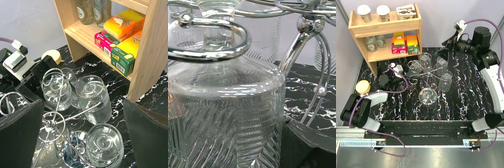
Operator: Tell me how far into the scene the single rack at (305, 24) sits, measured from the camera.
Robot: ~16.0 cm
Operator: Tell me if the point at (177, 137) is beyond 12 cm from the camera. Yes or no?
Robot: no
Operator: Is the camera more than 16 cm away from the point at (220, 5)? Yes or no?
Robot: no
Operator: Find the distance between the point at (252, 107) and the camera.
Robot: ~8.0 cm
